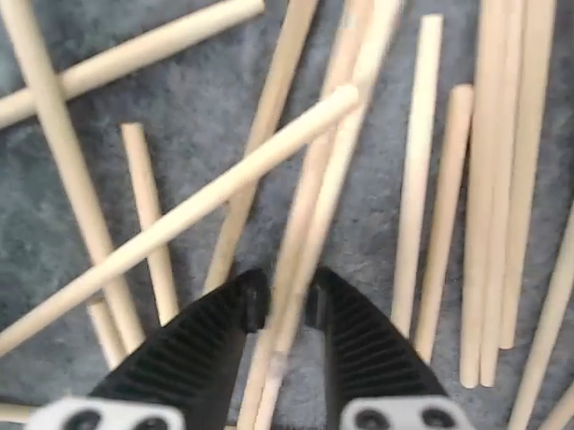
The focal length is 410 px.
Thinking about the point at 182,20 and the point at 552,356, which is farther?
the point at 552,356

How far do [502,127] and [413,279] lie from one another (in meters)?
0.053

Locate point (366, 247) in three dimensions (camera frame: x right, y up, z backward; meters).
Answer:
(0.028, -0.012, -0.138)

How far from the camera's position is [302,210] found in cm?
12.7

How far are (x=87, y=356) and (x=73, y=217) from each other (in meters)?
0.058

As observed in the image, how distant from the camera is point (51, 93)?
4.27 inches

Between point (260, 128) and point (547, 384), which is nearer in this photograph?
point (260, 128)

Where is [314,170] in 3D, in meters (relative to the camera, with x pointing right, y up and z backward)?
(0.009, 0.012, -0.122)

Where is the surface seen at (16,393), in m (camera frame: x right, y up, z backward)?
(-0.107, -0.073, -0.163)

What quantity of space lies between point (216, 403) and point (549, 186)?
112 mm

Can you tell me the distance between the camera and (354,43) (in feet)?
0.357

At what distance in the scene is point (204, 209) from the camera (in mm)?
119

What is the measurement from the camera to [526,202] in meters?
0.120

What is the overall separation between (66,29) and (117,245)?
0.219ft

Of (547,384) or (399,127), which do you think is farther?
(547,384)

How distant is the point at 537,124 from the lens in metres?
0.112

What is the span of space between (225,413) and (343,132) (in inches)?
3.18

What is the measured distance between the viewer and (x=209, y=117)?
11.9 cm

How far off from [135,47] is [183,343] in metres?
0.077

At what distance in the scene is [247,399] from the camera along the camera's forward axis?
158mm

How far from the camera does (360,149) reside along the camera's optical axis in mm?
124
